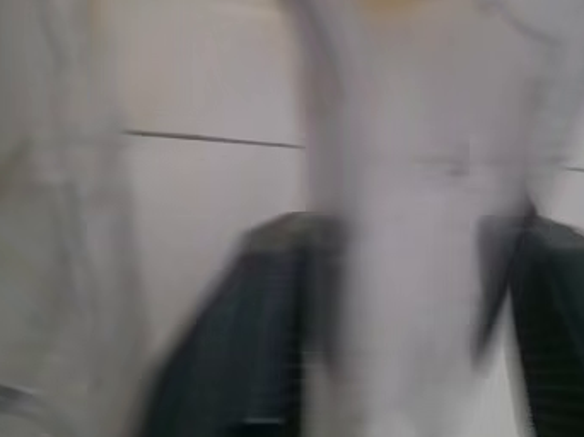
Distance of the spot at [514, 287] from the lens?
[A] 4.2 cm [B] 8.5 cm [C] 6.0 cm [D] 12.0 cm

[B]

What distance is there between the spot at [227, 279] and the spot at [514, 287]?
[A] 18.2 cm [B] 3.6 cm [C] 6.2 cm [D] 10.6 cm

[B]

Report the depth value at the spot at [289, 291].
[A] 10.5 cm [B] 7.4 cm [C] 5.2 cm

[B]

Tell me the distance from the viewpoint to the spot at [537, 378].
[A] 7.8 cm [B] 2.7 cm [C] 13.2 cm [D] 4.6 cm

[A]

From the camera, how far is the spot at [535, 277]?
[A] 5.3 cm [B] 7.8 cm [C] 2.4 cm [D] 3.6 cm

[B]

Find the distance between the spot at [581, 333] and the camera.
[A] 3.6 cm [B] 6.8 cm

[B]

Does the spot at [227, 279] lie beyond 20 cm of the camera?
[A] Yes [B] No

[B]

